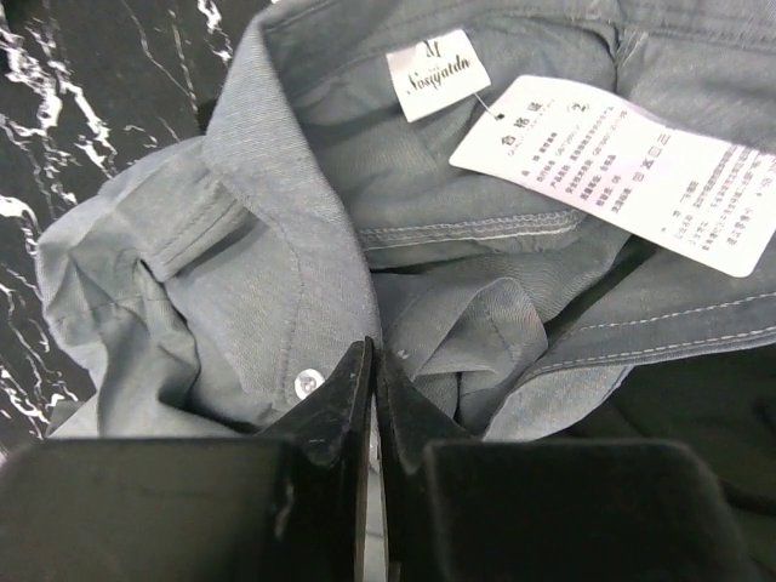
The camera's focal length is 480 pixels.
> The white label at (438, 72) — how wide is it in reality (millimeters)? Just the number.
34
